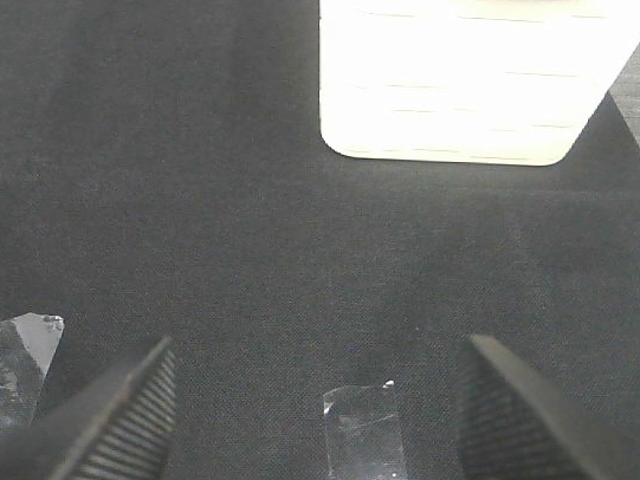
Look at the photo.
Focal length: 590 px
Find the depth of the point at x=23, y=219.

43.2 centimetres

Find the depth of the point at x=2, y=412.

34.6 centimetres

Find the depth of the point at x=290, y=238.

43.3 centimetres

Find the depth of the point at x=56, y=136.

48.5 centimetres

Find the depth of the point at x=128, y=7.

59.9 centimetres

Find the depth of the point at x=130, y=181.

45.8 centimetres

